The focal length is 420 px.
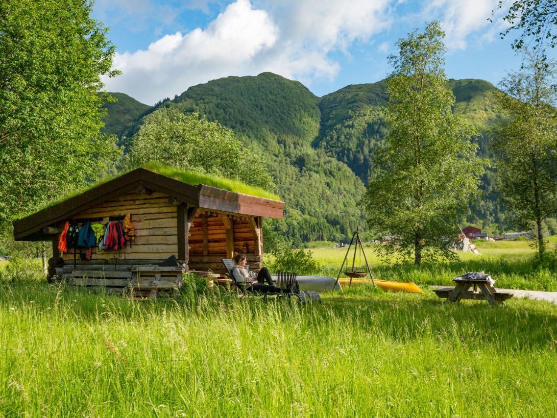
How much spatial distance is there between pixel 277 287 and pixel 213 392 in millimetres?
6789

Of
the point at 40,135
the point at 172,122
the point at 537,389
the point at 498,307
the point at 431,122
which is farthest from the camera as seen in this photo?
the point at 172,122

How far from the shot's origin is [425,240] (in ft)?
68.3

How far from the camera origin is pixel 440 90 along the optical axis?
71.5 ft

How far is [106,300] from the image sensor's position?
862 cm

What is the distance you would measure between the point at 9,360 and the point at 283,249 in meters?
20.4

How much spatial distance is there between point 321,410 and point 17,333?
13.2 feet

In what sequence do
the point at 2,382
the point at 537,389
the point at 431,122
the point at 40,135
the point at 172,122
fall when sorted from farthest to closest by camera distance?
the point at 172,122 → the point at 431,122 → the point at 40,135 → the point at 537,389 → the point at 2,382

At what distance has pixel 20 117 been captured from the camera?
15.5 metres

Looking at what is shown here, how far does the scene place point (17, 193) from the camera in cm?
1772

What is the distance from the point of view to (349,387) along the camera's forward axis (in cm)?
351

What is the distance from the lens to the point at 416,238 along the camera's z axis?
20.9m

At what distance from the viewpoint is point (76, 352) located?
4193 mm

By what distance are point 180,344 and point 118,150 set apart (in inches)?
876

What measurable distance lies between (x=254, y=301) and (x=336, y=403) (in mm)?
5106

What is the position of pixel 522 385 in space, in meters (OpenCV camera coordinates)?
(2.47, 1.79, 4.30)

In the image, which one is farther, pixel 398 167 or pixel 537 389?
pixel 398 167

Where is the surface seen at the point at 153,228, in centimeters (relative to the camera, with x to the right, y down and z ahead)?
(-357, 55, 1205)

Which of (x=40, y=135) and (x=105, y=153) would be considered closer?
(x=40, y=135)

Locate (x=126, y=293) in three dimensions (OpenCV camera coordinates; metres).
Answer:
(-4.06, 2.25, 11.23)

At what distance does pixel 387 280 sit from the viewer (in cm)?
1723

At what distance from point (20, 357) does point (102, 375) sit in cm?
86

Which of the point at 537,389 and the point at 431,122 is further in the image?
the point at 431,122
